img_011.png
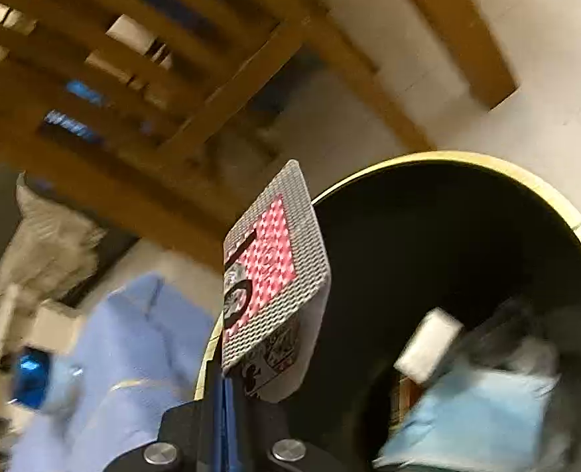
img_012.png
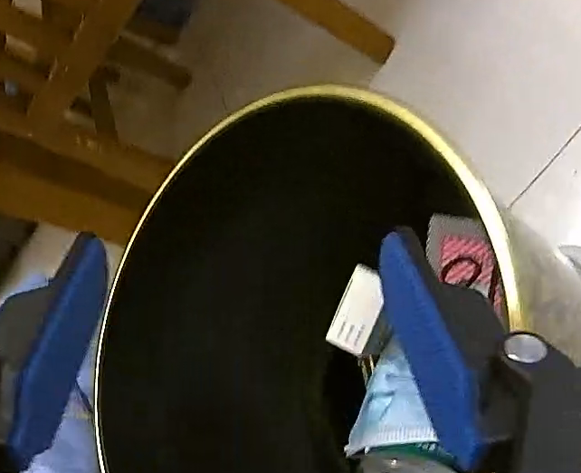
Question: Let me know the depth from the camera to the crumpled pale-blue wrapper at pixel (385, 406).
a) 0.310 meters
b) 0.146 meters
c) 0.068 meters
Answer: a

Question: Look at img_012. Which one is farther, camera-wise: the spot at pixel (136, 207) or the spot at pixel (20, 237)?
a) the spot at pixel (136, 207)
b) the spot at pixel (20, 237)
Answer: b

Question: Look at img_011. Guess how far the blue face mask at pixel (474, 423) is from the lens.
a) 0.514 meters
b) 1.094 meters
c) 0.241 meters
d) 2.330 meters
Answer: c

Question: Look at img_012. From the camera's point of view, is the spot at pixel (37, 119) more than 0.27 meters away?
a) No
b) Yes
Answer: b

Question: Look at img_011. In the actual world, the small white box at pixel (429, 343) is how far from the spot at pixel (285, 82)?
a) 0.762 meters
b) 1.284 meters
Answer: b

